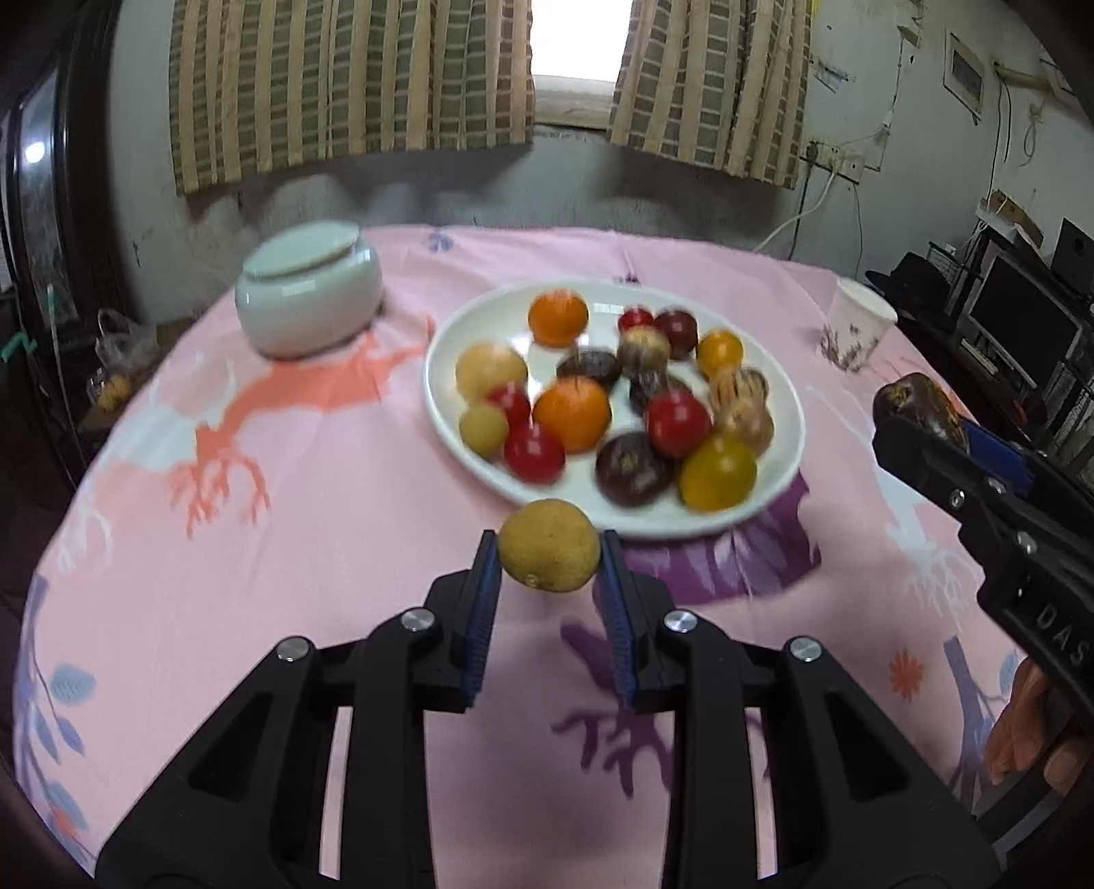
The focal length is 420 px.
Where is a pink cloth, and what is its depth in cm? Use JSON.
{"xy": [256, 501], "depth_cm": 20.0}
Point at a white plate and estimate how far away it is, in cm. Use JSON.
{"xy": [496, 316], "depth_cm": 31.7}
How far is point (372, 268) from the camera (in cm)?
31.6
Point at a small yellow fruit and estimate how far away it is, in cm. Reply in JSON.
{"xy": [548, 544], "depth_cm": 10.8}
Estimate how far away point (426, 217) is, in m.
0.89
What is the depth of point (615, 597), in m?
0.09
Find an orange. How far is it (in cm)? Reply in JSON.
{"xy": [560, 313], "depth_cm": 30.1}
